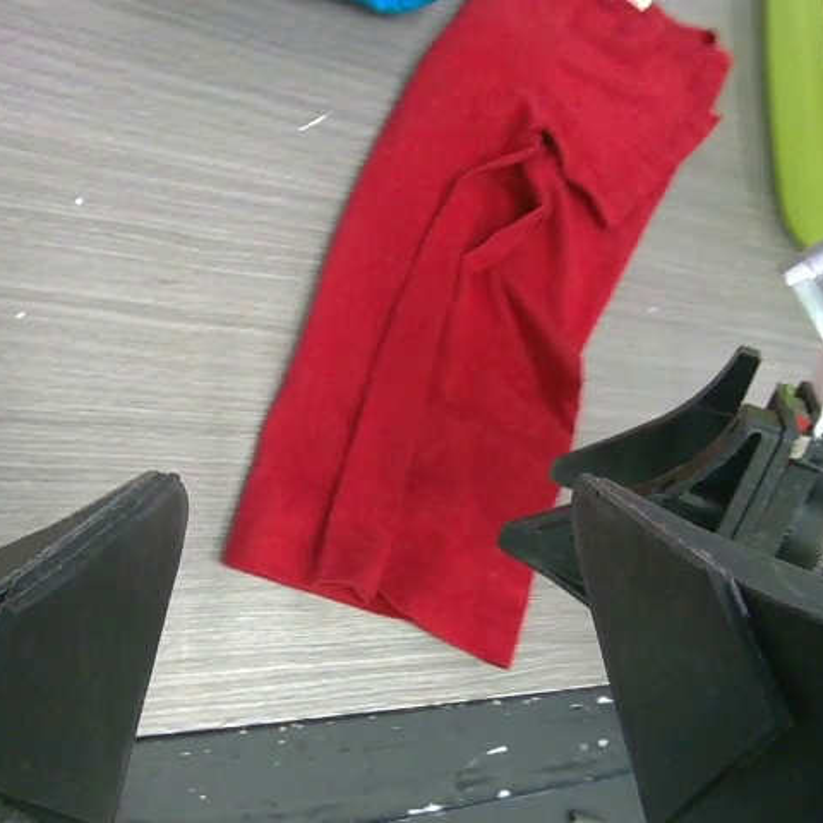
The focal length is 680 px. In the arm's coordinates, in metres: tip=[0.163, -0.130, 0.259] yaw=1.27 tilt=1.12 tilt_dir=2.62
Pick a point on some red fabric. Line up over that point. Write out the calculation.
Red fabric: pixel (540, 129)
Where the gripper would land: (192, 528)
Gap right in the picture ≈ 0.231 m
Gap up in the picture ≈ 0.297 m
Picture right, in the arm's axes = (cos(yaw), sin(yaw)) = (cos(1.27), sin(1.27)) = (0.296, 0.955)
Picture up, in the arm's axes = (-sin(yaw), cos(yaw)) = (-0.955, 0.296)
Move = gap right · picture right + gap up · picture up = 0.231 · (0.296, 0.955) + 0.297 · (-0.955, 0.296) = (-0.215, 0.309) m
Target = tip + move = (0.163, -0.130) + (-0.215, 0.309) = (-0.052, 0.179) m
Length of the move = √((-0.215)² + 0.309²) = 0.376 m
Already lined up (within 0.02 m)? 0.376 ≥ 0.02, so no
